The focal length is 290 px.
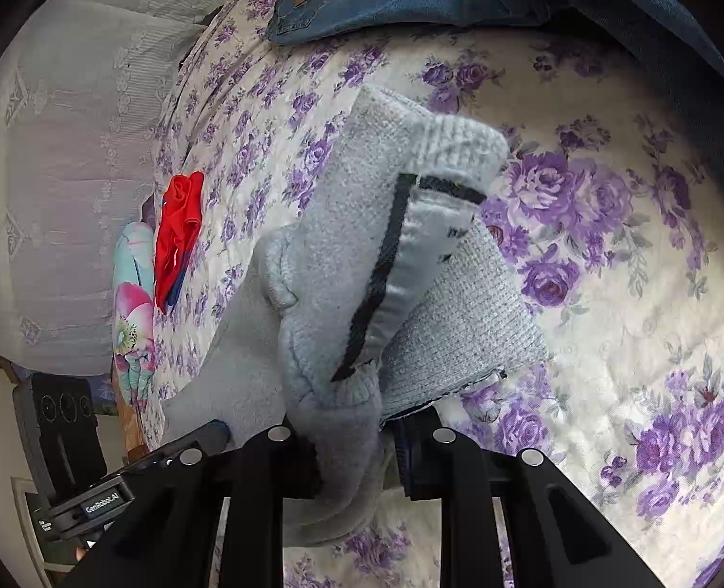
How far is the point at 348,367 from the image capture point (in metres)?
0.075

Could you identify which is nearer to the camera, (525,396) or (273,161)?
(525,396)

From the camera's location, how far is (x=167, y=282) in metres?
0.425

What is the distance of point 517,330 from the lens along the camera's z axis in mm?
73

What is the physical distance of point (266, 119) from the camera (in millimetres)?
274

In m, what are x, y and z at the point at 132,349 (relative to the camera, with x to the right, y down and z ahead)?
(-0.513, 0.118, 0.497)

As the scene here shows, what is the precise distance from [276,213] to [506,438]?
213 millimetres

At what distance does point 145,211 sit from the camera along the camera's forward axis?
26.57 inches

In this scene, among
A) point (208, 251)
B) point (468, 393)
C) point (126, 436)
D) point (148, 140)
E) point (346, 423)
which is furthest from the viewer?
point (126, 436)

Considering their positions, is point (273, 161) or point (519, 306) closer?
point (519, 306)

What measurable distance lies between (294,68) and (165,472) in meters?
0.364

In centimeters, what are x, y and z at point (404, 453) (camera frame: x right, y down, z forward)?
(1.2, 4.6, 7.4)

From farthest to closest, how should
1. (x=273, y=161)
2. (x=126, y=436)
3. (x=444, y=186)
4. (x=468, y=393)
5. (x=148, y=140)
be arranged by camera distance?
(x=126, y=436) → (x=148, y=140) → (x=273, y=161) → (x=468, y=393) → (x=444, y=186)

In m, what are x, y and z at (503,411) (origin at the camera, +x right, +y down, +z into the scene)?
(0.049, 0.040, 0.087)

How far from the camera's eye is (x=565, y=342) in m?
0.076

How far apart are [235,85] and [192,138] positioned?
0.159 meters

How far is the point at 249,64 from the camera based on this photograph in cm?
35.3

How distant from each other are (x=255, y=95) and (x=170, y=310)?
393 mm

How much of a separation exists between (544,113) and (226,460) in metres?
0.165

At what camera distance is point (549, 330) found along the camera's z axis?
0.080 meters

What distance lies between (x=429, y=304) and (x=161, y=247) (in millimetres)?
478

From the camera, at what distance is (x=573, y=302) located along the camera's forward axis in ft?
0.248

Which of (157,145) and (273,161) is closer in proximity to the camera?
(273,161)
